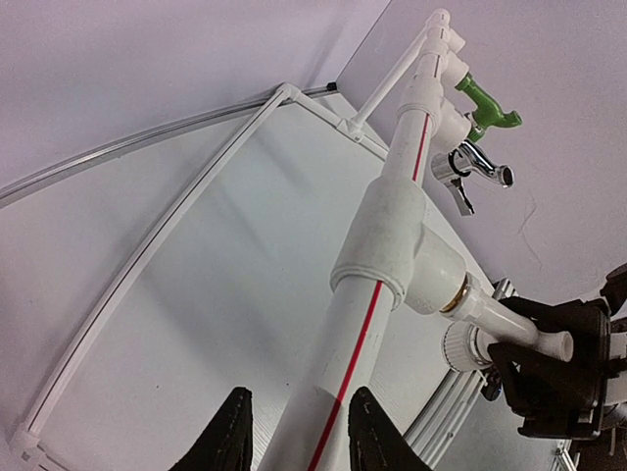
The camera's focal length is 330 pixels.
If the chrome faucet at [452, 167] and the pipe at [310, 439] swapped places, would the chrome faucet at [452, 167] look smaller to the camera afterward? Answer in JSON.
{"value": "no"}
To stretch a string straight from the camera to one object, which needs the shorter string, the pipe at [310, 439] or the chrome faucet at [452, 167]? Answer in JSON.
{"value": "the pipe"}
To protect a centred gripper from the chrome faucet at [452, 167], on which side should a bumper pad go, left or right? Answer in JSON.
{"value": "right"}
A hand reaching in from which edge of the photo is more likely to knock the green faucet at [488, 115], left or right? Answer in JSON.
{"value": "right"}
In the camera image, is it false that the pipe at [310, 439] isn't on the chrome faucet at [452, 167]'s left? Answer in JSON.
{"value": "yes"}
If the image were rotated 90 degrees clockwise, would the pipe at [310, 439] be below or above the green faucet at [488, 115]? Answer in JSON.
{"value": "above"}
